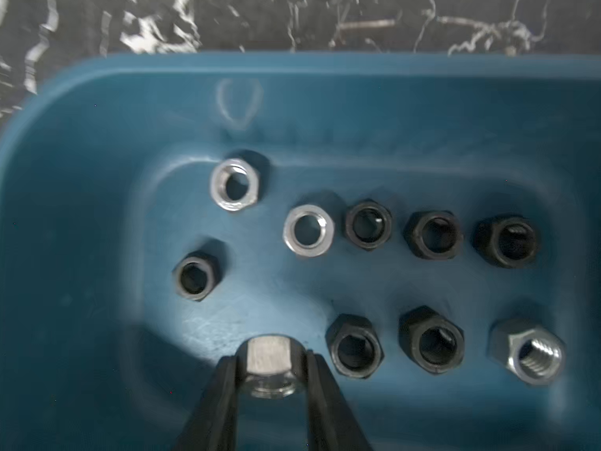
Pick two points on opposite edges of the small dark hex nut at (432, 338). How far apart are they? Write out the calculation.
Real size ~ 2.3 cm
Edges: (415, 362), (446, 319)
Size in the image = sqrt((446 - 415)**2 + (362 - 319)**2) = 53 px
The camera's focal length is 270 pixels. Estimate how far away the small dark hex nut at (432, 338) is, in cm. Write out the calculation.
Distance = focal length * real size / size in the image = 270 * 2.3 / 53 = 11.7 cm
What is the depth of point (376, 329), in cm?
13.5
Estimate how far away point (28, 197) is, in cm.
9.3
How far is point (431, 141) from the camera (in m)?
0.119
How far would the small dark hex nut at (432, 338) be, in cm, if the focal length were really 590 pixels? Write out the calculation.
Distance = focal length * real size / size in the image = 590 * 2.3 / 53 = 25.6 cm
